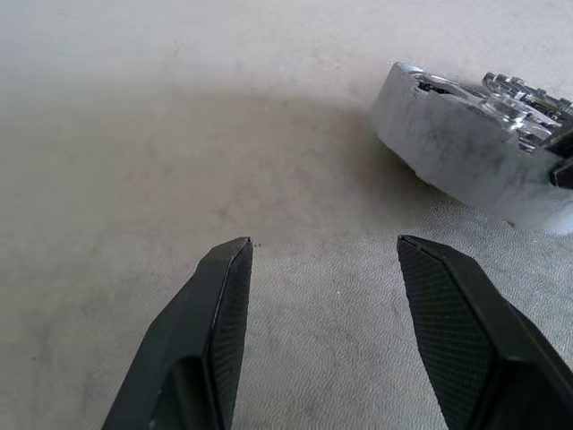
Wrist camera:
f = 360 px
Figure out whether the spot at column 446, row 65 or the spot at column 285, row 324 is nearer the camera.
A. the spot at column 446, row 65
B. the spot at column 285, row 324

B.

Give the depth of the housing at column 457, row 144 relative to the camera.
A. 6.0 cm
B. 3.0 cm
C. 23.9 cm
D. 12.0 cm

D.

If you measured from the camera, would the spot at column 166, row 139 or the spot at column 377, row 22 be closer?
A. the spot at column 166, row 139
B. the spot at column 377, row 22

A.

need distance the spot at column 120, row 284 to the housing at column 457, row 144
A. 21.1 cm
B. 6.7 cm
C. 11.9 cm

C.

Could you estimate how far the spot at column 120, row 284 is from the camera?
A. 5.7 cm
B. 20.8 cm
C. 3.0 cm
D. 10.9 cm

D.

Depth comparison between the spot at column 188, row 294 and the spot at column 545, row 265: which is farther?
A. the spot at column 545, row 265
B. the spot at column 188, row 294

A.

